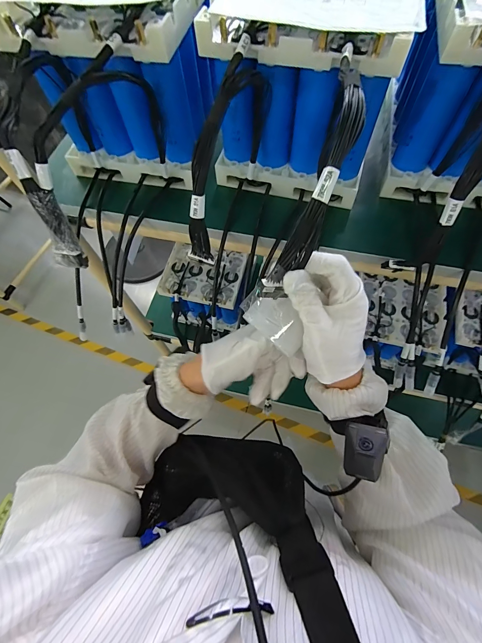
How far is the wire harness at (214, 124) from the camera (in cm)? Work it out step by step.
Endpoints: (252, 23), (206, 263)
Actual span ~ 22.9 cm
Apparent span = sqrt((252 - 206)**2 + (263 - 23)**2) = 244 px
Focal length ~ 310 px
Depth = focal length * actual span / apparent span = 310 * 22.9 / 244 = 29.1 cm
